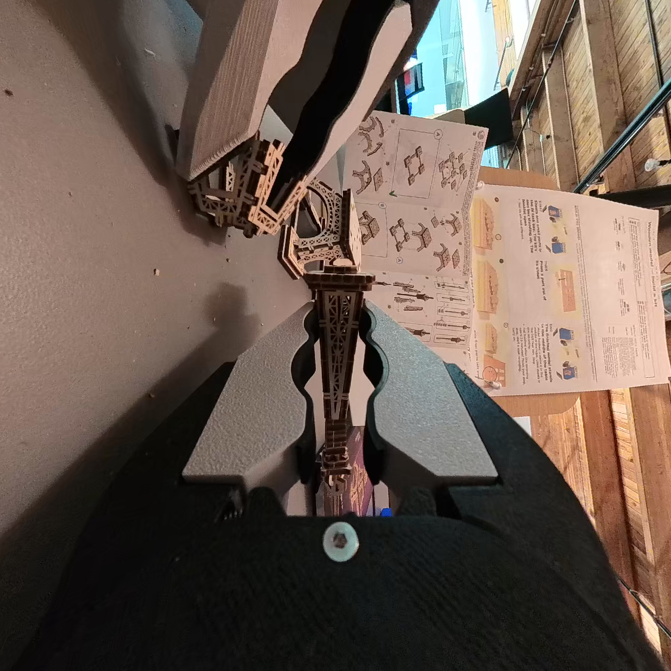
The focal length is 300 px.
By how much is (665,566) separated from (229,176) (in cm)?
541.8

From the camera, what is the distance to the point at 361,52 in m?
0.116

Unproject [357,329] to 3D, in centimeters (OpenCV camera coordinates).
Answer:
(0.9, -0.3, 12.7)

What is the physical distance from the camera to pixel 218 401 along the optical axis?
3.18 inches

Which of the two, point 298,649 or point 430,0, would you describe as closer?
point 298,649

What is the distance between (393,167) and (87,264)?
345 millimetres

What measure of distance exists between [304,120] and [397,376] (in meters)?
0.116

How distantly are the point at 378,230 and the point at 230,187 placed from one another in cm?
24.2

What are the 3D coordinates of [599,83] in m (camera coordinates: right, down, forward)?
(3.483, -3.330, 3.894)

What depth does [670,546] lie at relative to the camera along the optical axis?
10.768ft

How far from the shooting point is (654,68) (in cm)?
326.5

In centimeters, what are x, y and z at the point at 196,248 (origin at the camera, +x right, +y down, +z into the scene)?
(-5.1, -3.2, 11.3)

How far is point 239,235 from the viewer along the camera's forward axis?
5.52 inches

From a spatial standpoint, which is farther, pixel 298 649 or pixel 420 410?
pixel 420 410

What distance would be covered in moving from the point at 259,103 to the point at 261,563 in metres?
0.114

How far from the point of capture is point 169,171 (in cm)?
10.2

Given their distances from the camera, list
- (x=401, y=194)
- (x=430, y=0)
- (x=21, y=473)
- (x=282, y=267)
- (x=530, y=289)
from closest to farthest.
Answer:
(x=21, y=473) → (x=430, y=0) → (x=282, y=267) → (x=401, y=194) → (x=530, y=289)

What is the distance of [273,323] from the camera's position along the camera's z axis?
0.552 ft

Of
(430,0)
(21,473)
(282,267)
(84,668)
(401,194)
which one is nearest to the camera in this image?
(84,668)

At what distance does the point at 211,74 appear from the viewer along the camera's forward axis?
82 mm

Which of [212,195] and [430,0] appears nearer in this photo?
[212,195]

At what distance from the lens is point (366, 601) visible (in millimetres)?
44
